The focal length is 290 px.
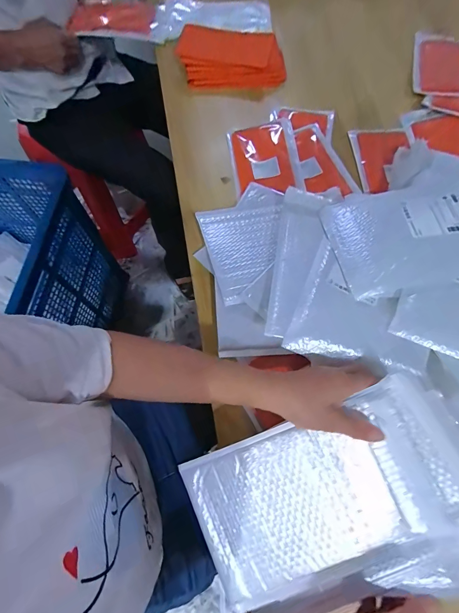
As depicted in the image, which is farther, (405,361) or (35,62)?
(35,62)

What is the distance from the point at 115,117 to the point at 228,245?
69.0cm

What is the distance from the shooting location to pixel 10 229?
937 millimetres

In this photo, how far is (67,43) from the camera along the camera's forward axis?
28.23 inches

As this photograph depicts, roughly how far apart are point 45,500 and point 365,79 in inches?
53.27

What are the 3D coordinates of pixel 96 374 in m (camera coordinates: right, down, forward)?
(-0.142, 0.074, 0.294)

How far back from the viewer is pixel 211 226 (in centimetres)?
48.9

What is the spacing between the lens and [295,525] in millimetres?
312

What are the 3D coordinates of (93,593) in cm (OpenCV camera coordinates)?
(-10.7, 22.7, 19.7)

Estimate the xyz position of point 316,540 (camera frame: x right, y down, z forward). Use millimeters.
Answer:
(101, 273, 305)

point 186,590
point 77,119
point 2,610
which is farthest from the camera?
point 77,119

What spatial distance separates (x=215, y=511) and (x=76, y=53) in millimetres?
1003

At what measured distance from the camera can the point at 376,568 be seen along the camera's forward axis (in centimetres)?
29.6

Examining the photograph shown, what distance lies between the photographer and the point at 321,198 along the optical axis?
0.49m

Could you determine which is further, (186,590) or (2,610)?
(186,590)

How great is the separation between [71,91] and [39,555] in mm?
968

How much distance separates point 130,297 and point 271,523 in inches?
41.45

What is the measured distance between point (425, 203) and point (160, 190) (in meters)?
0.85

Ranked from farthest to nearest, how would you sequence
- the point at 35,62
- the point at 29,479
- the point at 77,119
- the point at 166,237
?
the point at 166,237 > the point at 77,119 > the point at 35,62 > the point at 29,479

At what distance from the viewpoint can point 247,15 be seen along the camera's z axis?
0.72 m

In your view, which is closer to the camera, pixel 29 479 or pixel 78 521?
pixel 29 479

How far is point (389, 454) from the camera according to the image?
1.025 feet

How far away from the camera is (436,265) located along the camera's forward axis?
0.41 m
